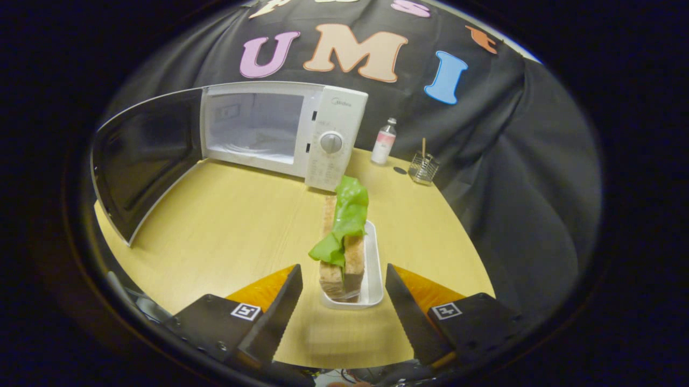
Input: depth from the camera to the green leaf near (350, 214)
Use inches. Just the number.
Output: 6
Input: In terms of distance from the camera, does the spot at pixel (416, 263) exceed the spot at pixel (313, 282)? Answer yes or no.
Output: Yes.
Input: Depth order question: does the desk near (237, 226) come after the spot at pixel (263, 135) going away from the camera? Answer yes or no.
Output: No.
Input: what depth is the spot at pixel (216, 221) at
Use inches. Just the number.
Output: 10
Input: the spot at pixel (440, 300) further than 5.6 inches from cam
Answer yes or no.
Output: No.
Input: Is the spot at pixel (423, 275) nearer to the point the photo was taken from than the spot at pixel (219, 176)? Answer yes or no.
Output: Yes.
